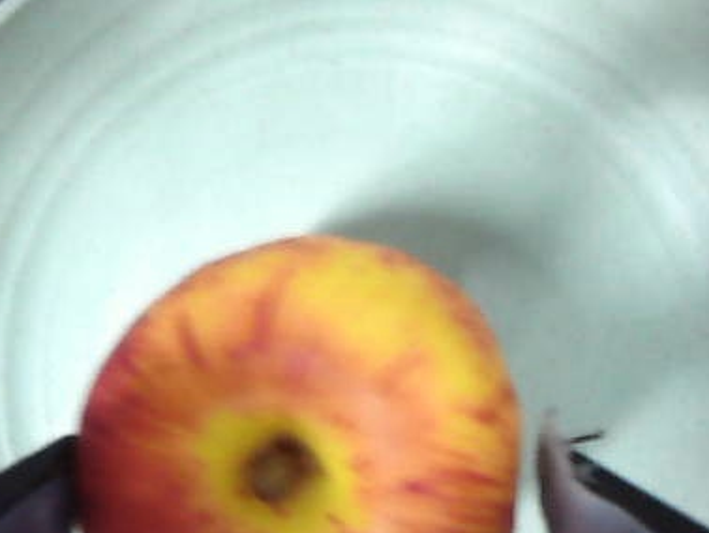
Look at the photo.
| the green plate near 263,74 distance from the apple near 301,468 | 96 mm |
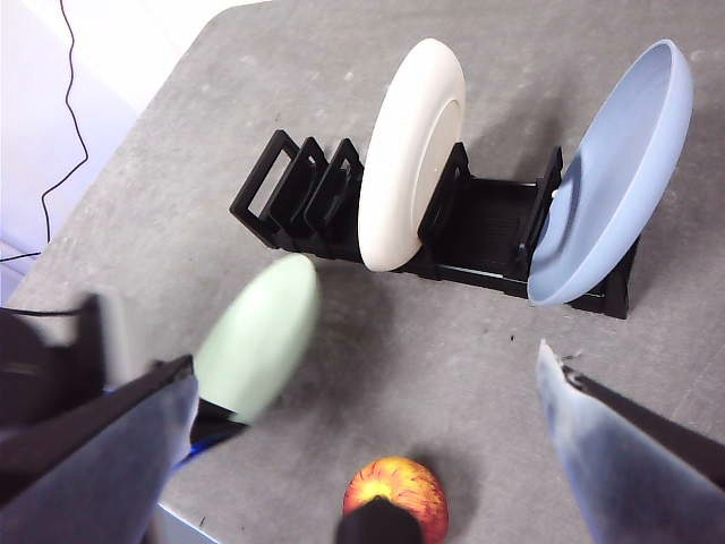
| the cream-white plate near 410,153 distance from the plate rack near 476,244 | 164 mm |
